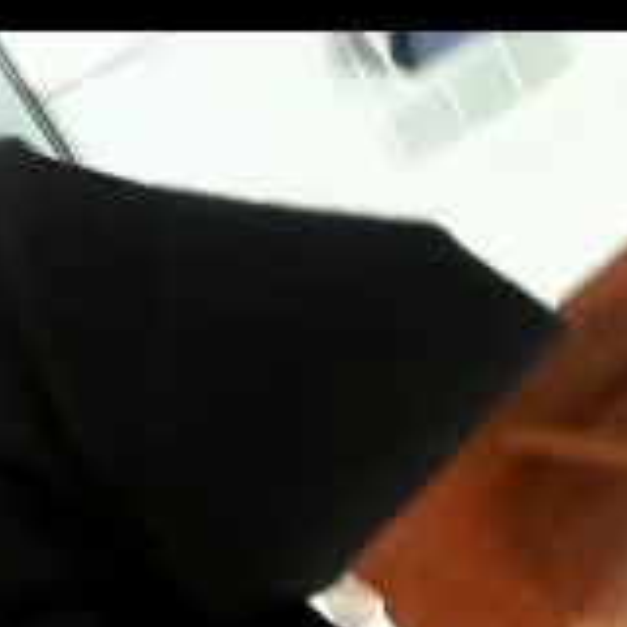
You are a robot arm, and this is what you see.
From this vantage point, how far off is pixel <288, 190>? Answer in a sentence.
The camera is separated from pixel <288, 190> by 540 millimetres.
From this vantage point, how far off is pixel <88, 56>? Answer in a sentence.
The camera is separated from pixel <88, 56> by 467 millimetres.
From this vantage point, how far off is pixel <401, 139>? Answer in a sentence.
The camera is separated from pixel <401, 139> by 591 millimetres.
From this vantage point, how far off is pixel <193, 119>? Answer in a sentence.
The camera is separated from pixel <193, 119> by 504 millimetres.
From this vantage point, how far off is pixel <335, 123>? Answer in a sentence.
The camera is separated from pixel <335, 123> by 560 millimetres.
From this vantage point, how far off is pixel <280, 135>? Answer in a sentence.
The camera is separated from pixel <280, 135> by 537 millimetres.
